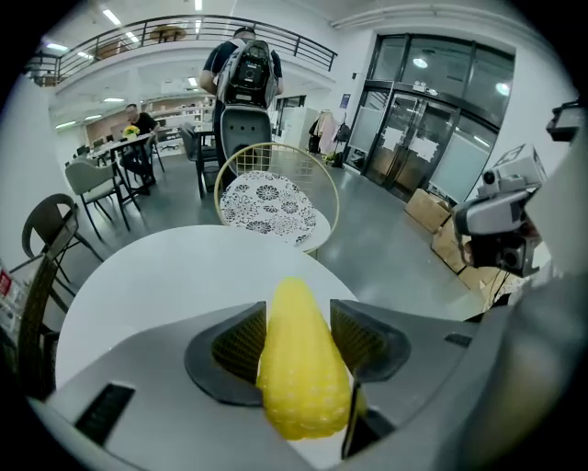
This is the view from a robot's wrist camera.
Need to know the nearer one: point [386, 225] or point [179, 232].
Point [179, 232]
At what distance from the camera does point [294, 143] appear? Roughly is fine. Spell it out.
Four hundred thirty-one centimetres
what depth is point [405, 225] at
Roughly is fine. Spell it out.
Two hundred seventeen centimetres
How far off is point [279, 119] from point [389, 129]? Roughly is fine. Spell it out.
Three hundred seventy-eight centimetres
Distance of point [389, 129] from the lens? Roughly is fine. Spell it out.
Two hundred ninety-eight centimetres
